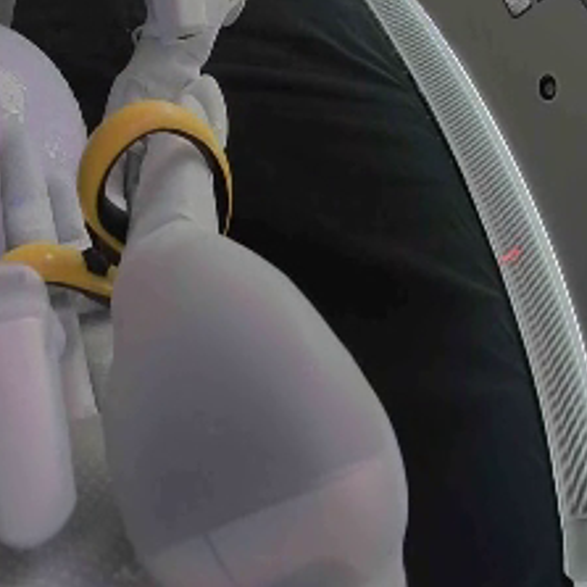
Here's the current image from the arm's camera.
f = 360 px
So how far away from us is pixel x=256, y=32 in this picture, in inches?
I'd estimate 47.3 inches.
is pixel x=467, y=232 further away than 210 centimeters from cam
No
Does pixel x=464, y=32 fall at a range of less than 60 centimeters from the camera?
No
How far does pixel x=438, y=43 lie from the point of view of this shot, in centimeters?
It's about 143.1 centimeters away.
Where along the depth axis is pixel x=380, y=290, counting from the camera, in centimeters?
It's roughly 111.1 centimeters from the lens.
